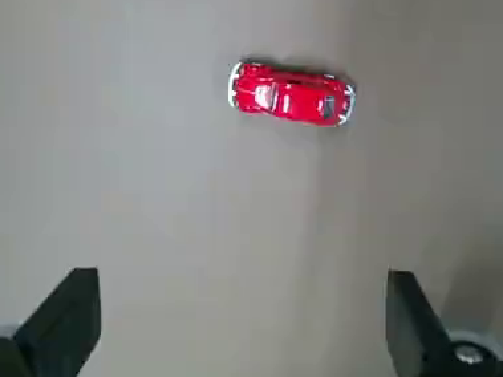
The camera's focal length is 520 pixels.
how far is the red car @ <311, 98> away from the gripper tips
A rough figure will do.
319 mm

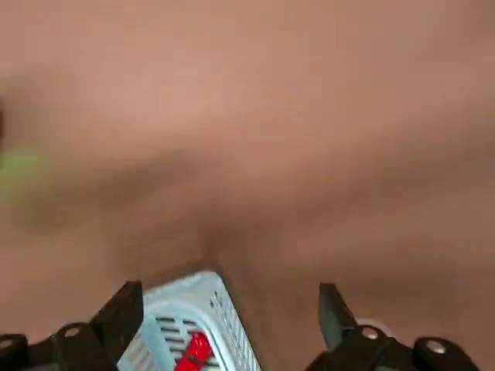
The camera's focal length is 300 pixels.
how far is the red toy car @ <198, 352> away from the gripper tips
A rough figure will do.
437 mm

